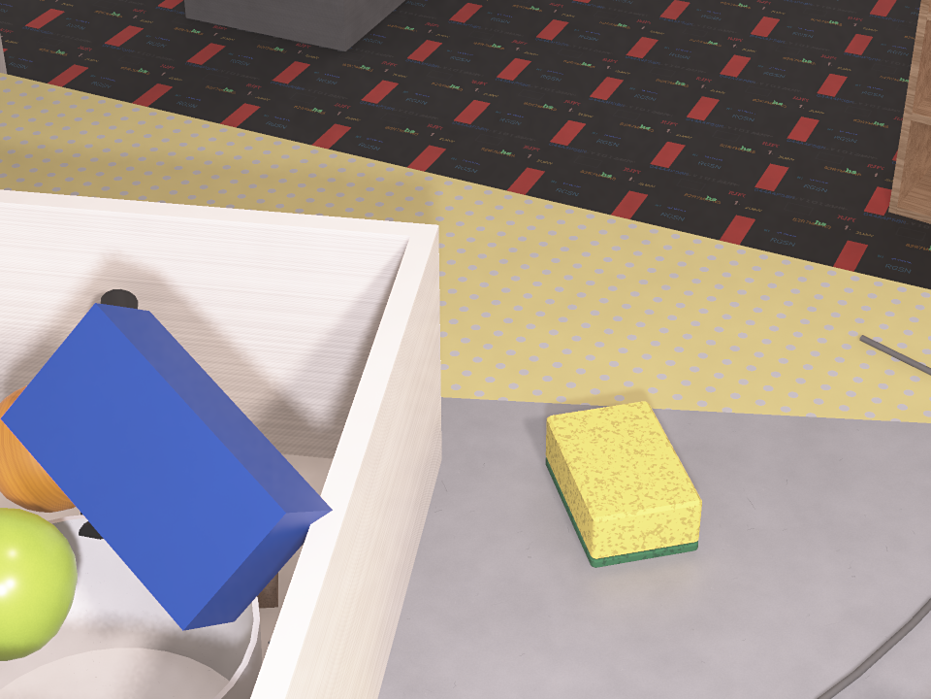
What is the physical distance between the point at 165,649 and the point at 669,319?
445 millimetres

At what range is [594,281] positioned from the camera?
1.284 meters

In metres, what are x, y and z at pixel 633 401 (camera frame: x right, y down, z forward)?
(0.109, 0.034, 1.168)

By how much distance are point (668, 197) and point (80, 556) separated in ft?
5.750

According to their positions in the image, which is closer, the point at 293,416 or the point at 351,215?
the point at 293,416

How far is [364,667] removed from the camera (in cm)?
90.6

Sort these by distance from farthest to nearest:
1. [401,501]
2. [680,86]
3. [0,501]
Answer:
[680,86]
[0,501]
[401,501]

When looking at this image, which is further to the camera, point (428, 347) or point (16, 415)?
point (428, 347)

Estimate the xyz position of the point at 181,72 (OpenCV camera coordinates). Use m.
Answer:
(-0.459, -0.448, 2.916)

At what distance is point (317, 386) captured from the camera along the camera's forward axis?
1085mm

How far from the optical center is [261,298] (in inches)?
41.49

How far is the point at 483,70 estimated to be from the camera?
9.576 feet

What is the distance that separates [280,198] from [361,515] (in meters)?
0.562

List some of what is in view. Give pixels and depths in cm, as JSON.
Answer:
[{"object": "block", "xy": [164, 466], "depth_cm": 80.0}]

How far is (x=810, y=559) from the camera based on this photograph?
1.044m

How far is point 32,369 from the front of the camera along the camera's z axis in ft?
3.650

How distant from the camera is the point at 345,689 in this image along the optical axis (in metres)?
0.860

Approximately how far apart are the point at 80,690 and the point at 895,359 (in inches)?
22.77
